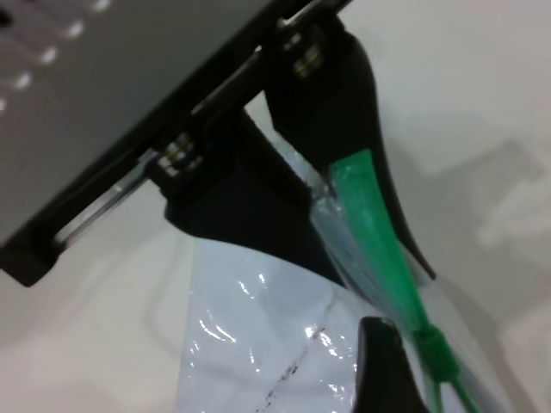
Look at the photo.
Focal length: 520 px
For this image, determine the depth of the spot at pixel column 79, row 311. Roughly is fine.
Approx. 35 cm.

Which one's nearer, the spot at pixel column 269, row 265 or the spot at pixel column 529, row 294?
The spot at pixel column 529, row 294.

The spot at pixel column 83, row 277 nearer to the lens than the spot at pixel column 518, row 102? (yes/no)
No.

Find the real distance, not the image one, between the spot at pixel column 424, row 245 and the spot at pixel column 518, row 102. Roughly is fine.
Approx. 9 cm.

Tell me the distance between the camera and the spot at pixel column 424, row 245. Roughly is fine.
Approx. 27 cm.

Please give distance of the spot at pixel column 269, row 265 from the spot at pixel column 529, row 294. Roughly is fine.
Approx. 14 cm.

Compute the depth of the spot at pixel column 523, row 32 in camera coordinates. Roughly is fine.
Approx. 29 cm.

